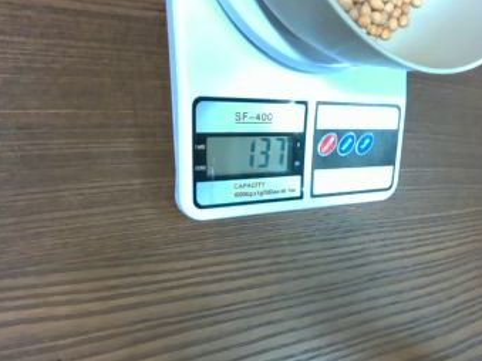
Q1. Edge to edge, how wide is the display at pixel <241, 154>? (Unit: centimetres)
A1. 1.9 centimetres

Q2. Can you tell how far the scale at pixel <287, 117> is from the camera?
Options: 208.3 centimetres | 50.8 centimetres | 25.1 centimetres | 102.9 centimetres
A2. 25.1 centimetres

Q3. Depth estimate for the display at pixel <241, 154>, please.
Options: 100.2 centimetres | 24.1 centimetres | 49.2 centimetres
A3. 24.1 centimetres

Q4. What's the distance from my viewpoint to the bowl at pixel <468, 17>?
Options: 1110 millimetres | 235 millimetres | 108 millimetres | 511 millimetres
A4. 235 millimetres

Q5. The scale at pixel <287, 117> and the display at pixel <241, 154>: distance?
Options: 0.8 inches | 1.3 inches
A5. 1.3 inches

